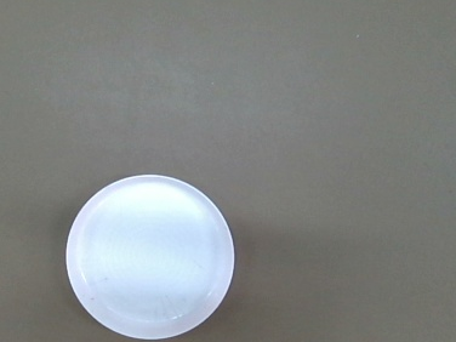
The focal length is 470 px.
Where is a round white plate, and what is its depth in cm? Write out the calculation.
Pixel: (150, 243)
Opposite edges: (67, 257), (233, 257)
Size in pixels = 233 - 67 = 166 px
Physical size ≈ 18.4 cm
Distance = focal length × physical size / size in pixels = 470 × 18.4 / 166 = 52.1 cm
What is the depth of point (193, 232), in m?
0.52
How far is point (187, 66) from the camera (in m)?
0.51
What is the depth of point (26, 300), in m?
0.55
